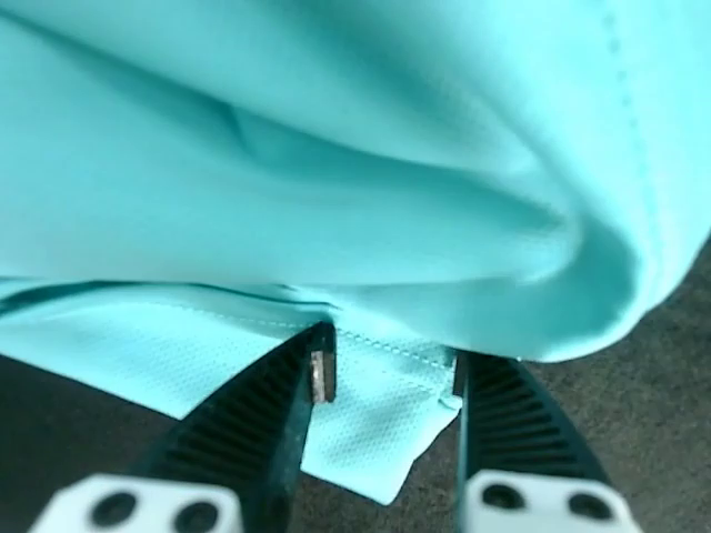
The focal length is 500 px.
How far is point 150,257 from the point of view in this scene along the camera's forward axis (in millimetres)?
130

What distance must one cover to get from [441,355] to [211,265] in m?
0.065

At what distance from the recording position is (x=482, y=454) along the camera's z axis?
0.282ft

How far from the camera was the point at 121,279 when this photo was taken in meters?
0.134

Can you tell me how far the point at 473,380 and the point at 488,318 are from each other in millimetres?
27

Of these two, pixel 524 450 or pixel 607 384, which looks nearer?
pixel 524 450

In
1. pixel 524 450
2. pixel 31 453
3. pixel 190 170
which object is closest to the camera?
pixel 524 450

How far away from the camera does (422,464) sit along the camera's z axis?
0.156 m

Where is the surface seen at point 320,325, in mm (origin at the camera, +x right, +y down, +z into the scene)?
(-12, 15, 129)

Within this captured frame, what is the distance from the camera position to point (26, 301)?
13.8cm

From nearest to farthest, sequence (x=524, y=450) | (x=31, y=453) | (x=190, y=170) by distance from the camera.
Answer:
(x=524, y=450) < (x=190, y=170) < (x=31, y=453)

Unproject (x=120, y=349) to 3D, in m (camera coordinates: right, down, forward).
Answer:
(-0.068, 0.023, 0.140)

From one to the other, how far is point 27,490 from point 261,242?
0.132 m

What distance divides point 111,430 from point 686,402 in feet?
0.554

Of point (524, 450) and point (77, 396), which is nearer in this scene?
point (524, 450)

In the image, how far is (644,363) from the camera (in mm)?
134

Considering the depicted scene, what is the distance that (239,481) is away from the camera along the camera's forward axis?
0.082 meters

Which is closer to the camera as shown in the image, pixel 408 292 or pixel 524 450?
pixel 524 450

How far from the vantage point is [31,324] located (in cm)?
13.9

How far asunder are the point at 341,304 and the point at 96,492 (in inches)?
2.82

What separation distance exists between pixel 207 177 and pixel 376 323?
0.188 ft

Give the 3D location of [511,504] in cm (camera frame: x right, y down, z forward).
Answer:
(2.2, 3.6, 7.6)

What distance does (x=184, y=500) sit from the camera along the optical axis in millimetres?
74
